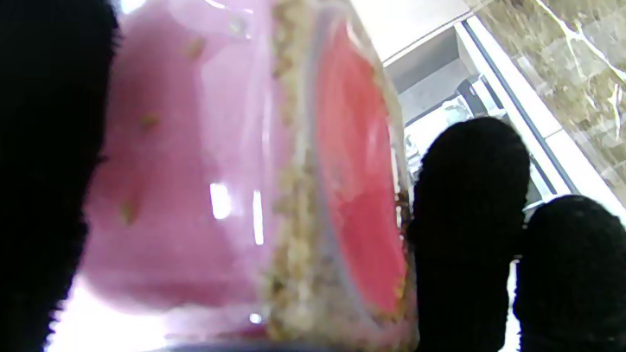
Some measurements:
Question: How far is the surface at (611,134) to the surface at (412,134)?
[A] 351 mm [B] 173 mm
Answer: A

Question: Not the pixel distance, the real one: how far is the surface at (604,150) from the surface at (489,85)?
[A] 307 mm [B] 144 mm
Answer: A

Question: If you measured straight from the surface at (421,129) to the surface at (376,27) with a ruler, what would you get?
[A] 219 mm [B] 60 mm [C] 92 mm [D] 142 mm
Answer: A

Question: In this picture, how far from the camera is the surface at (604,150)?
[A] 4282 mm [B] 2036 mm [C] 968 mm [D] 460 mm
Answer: D

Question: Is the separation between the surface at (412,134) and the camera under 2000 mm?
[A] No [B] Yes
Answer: B

